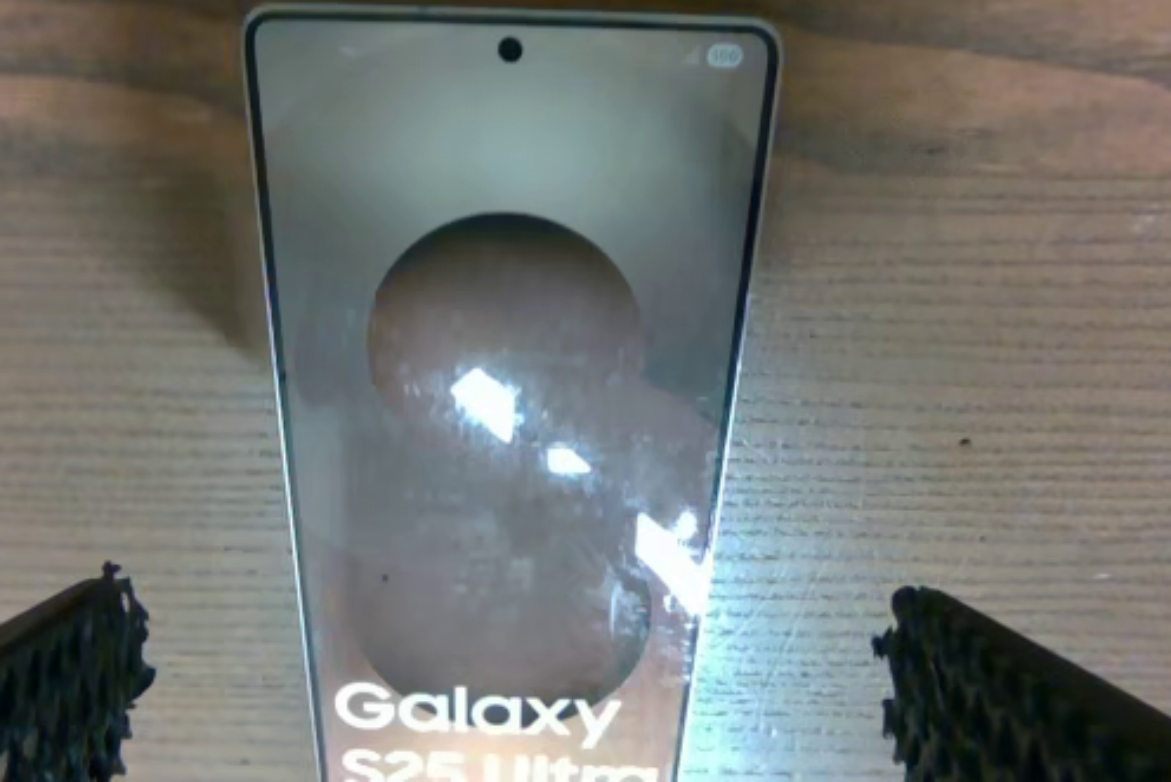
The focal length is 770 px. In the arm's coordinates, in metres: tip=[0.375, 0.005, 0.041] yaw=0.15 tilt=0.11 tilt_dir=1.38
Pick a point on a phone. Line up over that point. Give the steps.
Phone: at (508, 381)
Where the gripper would land: (518, 469)
Gap right in the picture: about -0.003 m
Gap up in the picture: about 0.017 m
Picture right, in the arm's axes = (cos(yaw), sin(yaw)) = (cos(0.15), sin(0.15)) = (0.989, 0.149)
Picture up, in the arm's axes = (-sin(yaw), cos(yaw)) = (-0.149, 0.989)
Move = gap right * picture right + gap up * picture up = -0.003 * (0.989, 0.149) + 0.017 * (-0.149, 0.989) = (-0.005, 0.016) m
Target = tip + move = (0.375, 0.005) + (-0.005, 0.016) = (0.370, 0.021) m
Length of the move = sqrt((-0.005)^2 + 0.016^2) = 0.017 m
Lined up before moving (within 0.02 m)? 0.017 < 0.02, so yes
